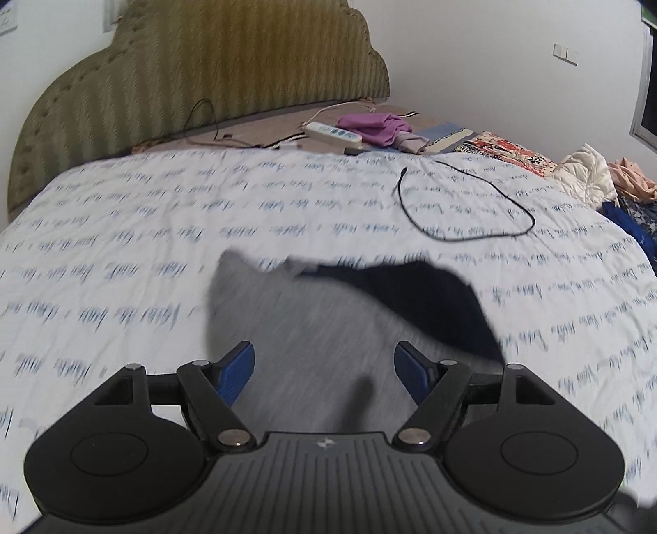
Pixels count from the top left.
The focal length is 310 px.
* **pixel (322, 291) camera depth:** 23 centimetres
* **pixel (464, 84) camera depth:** 152 centimetres
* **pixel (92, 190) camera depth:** 42 centimetres
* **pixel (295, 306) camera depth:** 21 centimetres
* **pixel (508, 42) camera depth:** 120 centimetres
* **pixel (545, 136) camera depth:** 138 centimetres
